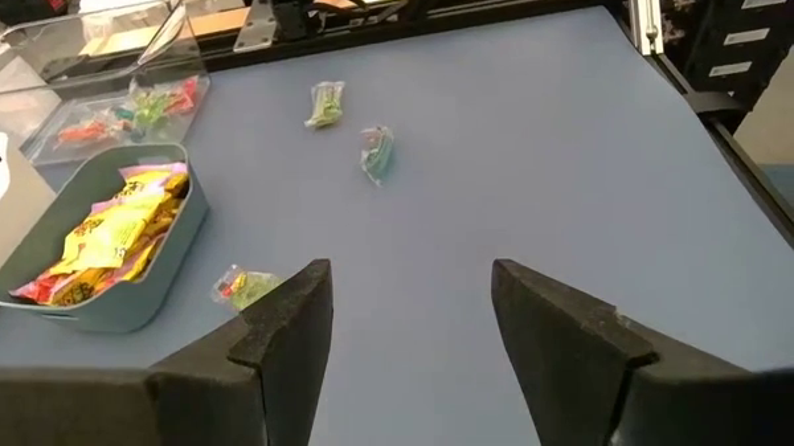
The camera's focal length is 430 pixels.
I'm aiming for the teal container at (x=122, y=309): left or right from here?
Relative to the end effector, the teal container at (x=122, y=309) falls on the left.
How far must the end effector move forward until its tips are level with the teal container at (x=122, y=309)?
The forward offset of the teal container at (x=122, y=309) from the gripper's fingertips along the gripper's axis is 15.6cm.
